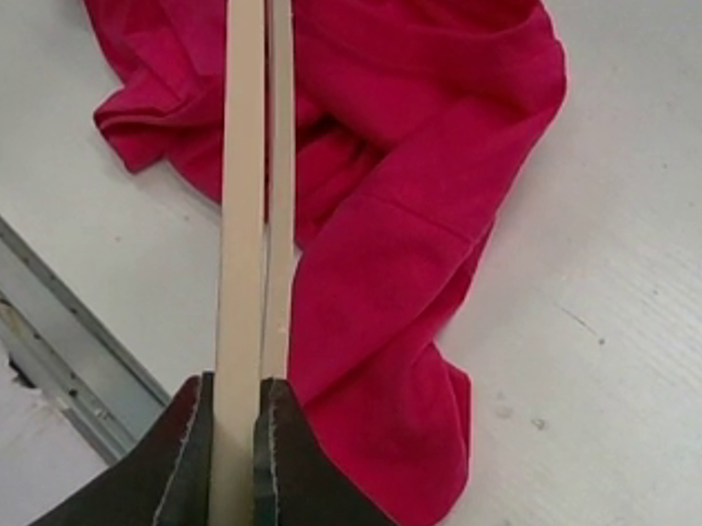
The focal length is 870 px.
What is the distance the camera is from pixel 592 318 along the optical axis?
40.6cm

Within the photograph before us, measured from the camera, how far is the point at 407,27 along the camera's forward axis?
418mm

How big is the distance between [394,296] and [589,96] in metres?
0.162

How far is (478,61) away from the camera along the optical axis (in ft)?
1.335

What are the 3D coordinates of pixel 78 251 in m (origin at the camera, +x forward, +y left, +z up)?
(0.452, 0.145, 0.006)

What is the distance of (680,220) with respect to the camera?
0.423 meters

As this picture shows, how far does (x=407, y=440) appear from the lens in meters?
0.372

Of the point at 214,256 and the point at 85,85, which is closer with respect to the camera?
the point at 214,256

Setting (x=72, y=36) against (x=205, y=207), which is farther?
(x=72, y=36)

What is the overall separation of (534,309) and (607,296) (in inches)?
1.32

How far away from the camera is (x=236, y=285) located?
0.139 meters

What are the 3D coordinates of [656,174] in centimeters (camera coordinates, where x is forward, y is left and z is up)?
(43.6, -14.7, 4.3)

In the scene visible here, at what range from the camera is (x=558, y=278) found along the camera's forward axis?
41.7 cm

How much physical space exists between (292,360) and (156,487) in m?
0.293

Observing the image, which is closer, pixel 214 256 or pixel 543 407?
pixel 543 407

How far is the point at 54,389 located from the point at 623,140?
0.310 m

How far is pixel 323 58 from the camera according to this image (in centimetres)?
42.4

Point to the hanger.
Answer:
[245,147]
